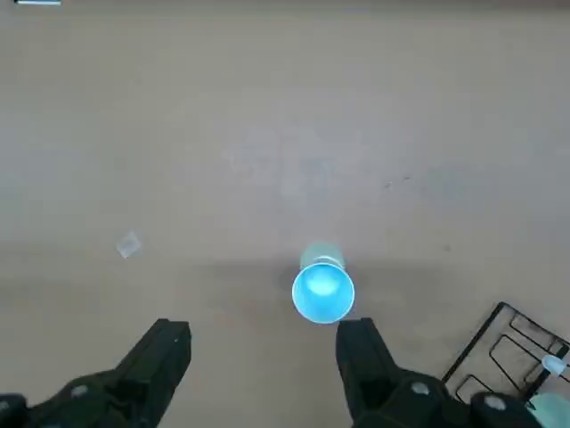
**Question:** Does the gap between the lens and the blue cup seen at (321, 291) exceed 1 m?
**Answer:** no

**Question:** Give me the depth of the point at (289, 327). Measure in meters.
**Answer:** 0.597

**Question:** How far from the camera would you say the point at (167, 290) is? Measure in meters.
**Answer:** 0.604

